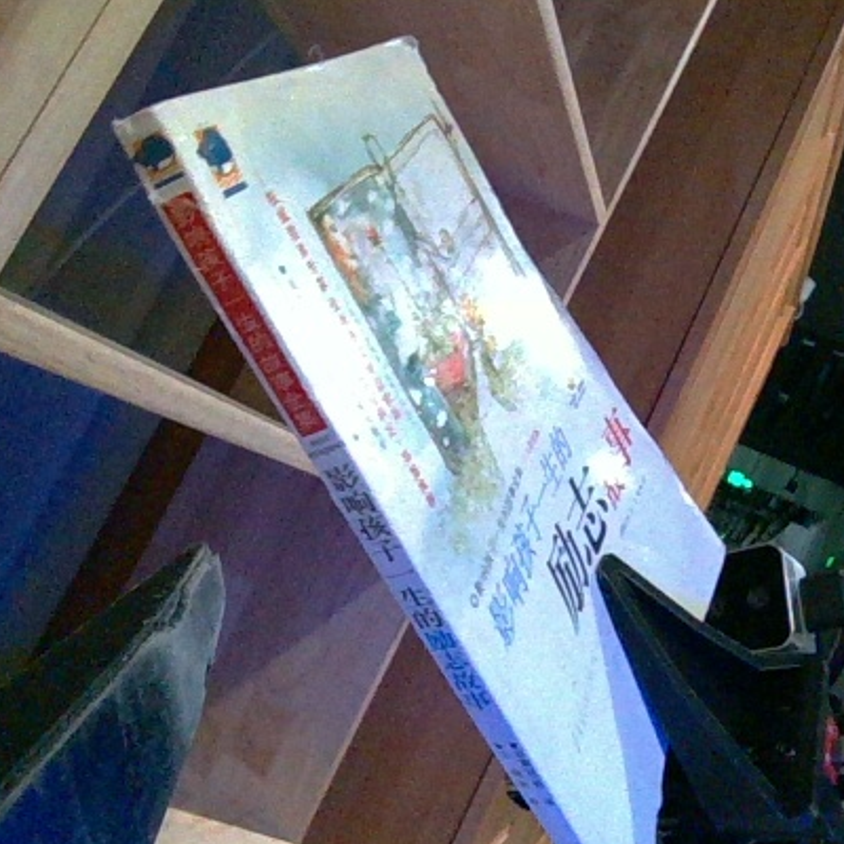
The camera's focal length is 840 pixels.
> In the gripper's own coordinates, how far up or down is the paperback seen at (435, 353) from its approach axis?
Down 0.034 m.
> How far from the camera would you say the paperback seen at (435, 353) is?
0.232 m.
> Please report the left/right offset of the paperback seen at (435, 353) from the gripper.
Left 0.020 m.
